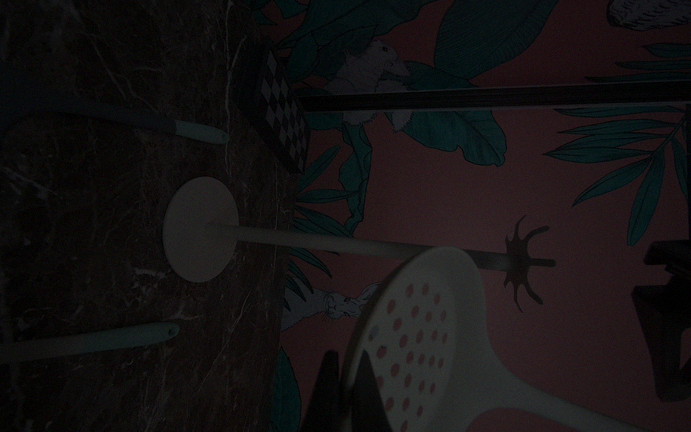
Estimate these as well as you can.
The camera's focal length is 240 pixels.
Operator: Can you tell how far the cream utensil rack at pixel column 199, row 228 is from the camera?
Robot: 33 centimeters.
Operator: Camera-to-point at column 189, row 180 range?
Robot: 31 centimeters.
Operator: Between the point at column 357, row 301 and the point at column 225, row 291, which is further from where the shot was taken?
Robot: The point at column 357, row 301.
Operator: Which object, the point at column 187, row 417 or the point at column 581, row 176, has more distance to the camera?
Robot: The point at column 581, row 176.
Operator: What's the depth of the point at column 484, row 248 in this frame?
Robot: 61 centimeters.
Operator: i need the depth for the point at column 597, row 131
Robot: 60 centimeters.
